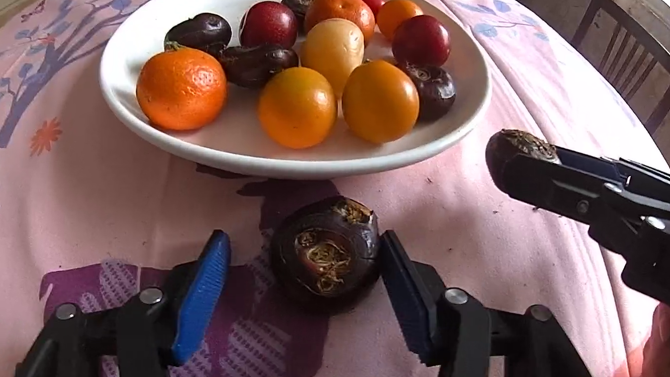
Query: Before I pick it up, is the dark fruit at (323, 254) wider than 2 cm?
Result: Yes
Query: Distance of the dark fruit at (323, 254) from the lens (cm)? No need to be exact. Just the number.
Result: 10
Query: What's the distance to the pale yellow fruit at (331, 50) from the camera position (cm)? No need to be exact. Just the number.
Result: 15
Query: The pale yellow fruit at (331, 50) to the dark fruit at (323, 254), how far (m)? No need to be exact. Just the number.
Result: 0.10
